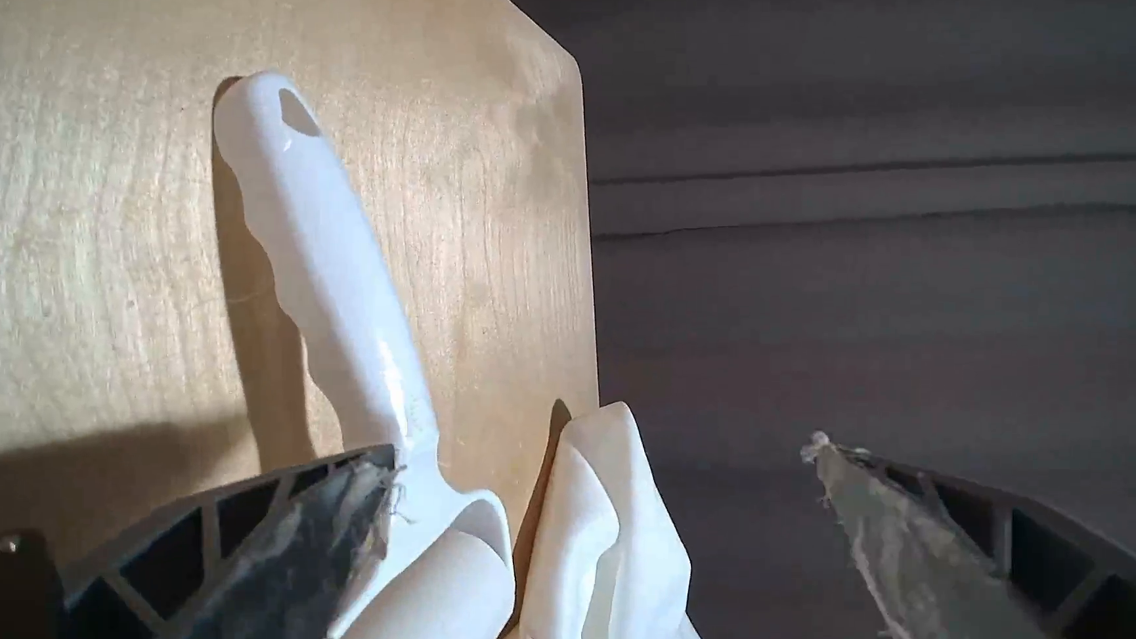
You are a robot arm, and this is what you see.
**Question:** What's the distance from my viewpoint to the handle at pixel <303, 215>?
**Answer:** About 14.5 centimeters

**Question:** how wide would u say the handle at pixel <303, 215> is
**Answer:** About 2.6 centimeters

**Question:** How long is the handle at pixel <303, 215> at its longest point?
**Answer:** About 10.1 centimeters

